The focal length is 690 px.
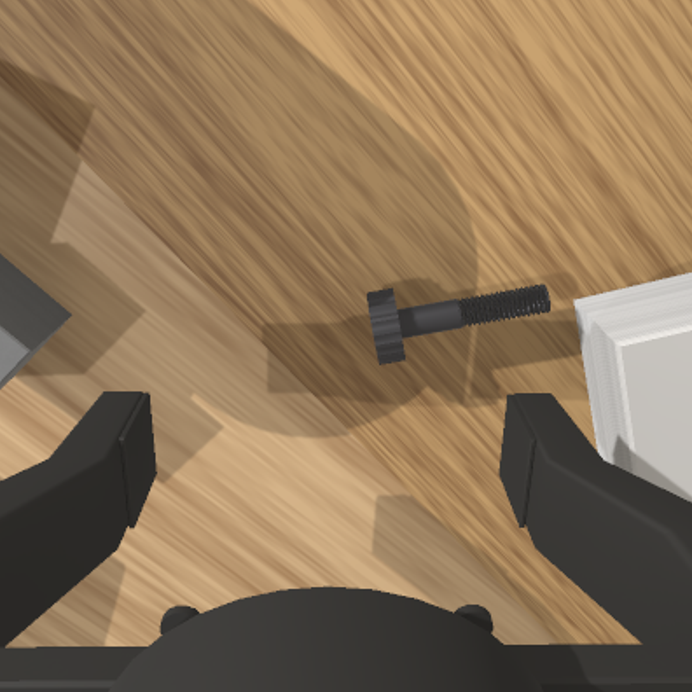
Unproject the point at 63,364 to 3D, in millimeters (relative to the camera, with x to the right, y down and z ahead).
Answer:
(-80, 5, 197)

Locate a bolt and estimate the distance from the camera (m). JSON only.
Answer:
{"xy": [444, 315], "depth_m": 0.175}

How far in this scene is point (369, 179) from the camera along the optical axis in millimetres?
175

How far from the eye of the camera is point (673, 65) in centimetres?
16.4

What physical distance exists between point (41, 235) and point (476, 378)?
0.125 metres

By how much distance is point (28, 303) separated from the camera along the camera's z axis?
0.179 meters

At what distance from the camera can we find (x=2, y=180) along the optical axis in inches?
6.99

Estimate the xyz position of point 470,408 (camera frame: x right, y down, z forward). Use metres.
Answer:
(0.036, 0.018, 0.200)

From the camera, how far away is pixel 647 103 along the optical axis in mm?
168

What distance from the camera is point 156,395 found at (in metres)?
0.201

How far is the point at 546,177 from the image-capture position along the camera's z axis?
0.175 meters

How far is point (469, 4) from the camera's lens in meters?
0.159
